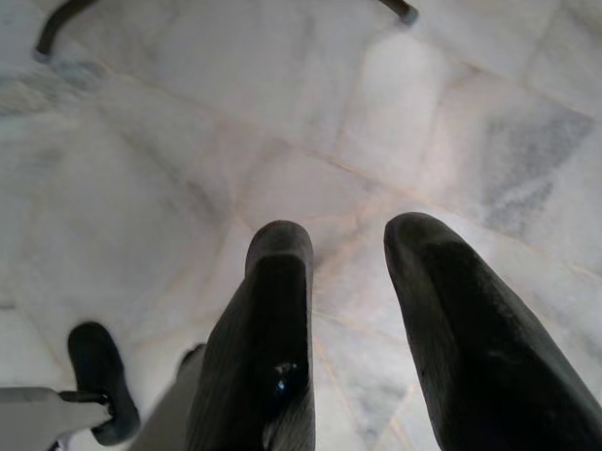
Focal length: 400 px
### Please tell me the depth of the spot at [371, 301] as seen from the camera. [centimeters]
Roughly 65.2 cm

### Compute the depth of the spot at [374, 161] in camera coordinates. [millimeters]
Roughly 668 mm

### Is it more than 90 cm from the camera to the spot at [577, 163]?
No

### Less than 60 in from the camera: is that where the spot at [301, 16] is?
Yes

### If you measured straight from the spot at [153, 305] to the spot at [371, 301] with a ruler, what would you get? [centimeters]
Roughly 35.9 cm

